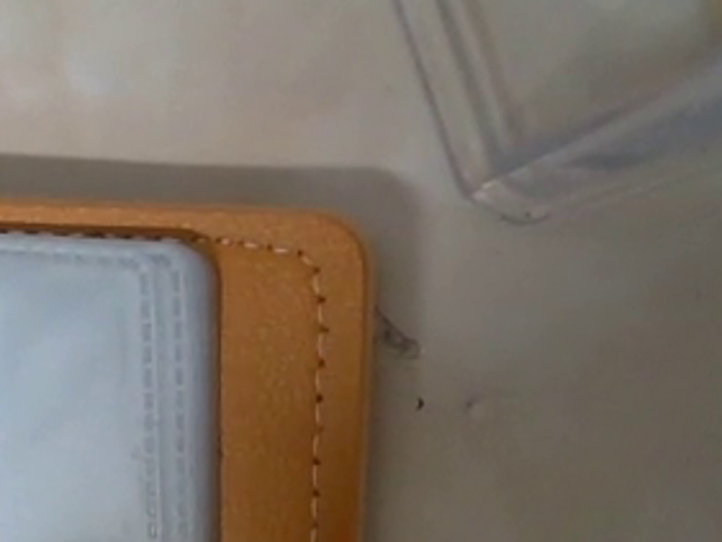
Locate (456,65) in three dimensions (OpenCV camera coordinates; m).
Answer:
(0.007, -0.017, 0.088)

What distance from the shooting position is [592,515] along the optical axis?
0.089 meters

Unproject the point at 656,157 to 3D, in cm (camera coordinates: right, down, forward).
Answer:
(2.3, -0.9, 8.5)

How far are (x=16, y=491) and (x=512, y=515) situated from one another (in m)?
0.046

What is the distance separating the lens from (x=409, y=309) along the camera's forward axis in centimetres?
9.1

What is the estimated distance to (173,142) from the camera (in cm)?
9.4

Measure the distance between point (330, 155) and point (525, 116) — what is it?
0.017 meters

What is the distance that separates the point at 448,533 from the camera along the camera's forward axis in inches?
3.61

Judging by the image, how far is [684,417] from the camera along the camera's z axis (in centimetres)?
8.7

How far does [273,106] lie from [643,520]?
1.89 inches

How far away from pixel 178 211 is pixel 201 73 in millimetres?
13

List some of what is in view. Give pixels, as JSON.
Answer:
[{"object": "clear slotted tray", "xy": [625, 24]}]

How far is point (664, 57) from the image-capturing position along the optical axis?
8.4cm

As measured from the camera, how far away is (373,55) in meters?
0.089

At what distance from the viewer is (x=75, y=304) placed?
88 millimetres
